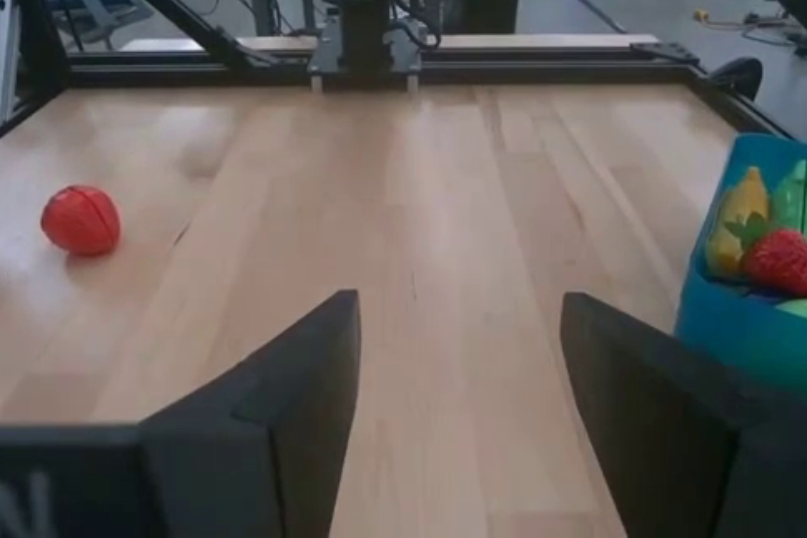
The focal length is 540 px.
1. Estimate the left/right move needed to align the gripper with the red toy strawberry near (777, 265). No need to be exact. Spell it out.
nineteen centimetres right
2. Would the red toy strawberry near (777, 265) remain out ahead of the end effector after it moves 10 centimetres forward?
yes
